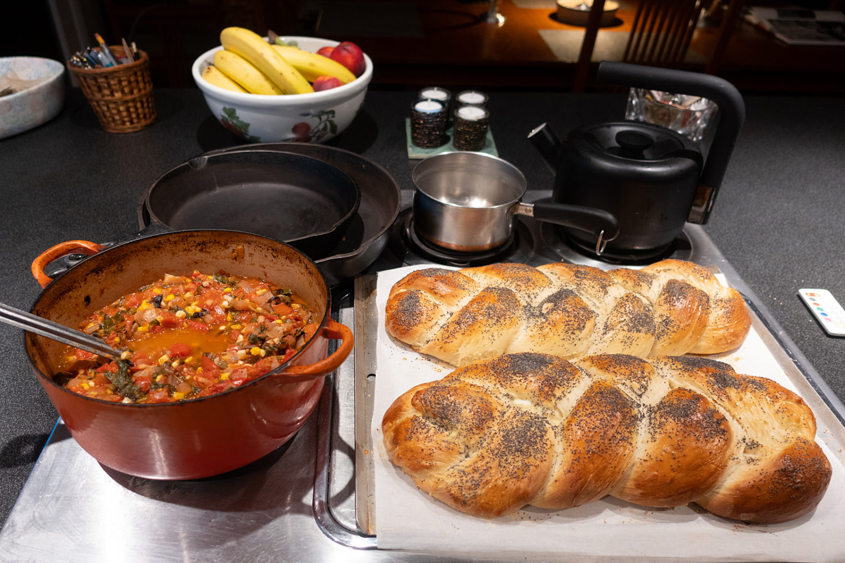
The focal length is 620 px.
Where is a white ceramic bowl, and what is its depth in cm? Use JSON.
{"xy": [285, 106], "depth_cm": 85.7}
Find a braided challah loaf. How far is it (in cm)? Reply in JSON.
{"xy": [608, 437], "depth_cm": 52.1}
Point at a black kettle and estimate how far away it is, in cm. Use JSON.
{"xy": [644, 164], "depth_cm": 69.6}
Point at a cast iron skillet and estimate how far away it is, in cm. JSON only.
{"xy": [361, 221], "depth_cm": 78.8}
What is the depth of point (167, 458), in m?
0.467
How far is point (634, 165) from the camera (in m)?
0.695
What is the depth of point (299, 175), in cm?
81.0
